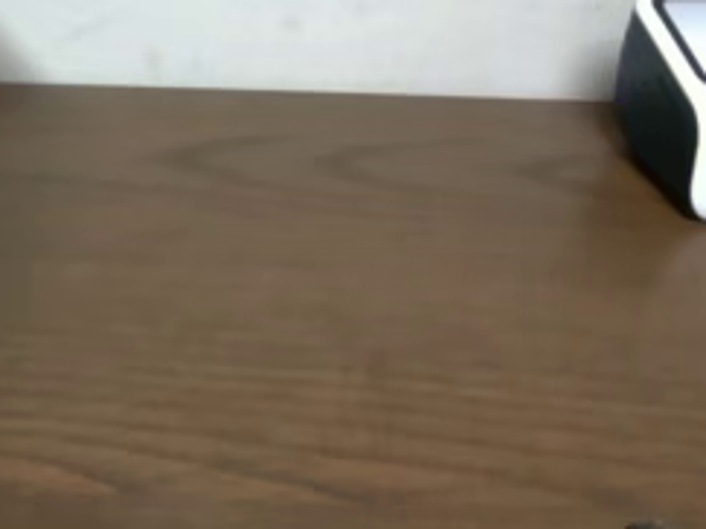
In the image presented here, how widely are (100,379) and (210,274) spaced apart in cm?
8.6

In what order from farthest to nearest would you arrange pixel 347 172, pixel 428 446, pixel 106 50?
pixel 106 50, pixel 347 172, pixel 428 446

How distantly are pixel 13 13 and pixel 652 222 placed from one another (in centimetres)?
40.3

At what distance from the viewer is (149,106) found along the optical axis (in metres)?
0.580

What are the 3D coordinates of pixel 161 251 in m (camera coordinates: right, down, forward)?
(-0.092, -0.006, 0.443)

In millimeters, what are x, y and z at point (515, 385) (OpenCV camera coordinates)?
(62, 47, 386)

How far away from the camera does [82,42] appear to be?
0.597 meters

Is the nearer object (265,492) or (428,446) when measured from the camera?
(265,492)

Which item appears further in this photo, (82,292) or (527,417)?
(82,292)

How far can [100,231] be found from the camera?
453 millimetres

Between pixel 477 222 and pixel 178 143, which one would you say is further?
pixel 178 143

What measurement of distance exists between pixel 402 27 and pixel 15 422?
1.236 feet

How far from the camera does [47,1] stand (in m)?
0.581

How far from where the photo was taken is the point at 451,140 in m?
0.573

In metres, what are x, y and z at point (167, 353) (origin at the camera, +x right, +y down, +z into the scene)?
(-0.077, 0.036, 0.380)

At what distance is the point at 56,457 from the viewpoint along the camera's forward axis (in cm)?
32.6

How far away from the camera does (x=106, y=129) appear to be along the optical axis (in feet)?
1.797

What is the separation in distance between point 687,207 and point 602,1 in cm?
16.5

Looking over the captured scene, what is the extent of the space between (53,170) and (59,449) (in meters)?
0.217

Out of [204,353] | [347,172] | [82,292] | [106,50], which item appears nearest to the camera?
[204,353]

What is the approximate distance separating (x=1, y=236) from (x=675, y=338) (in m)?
0.309

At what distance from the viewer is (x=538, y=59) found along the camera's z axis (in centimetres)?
62.8

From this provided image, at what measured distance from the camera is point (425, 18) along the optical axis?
607mm
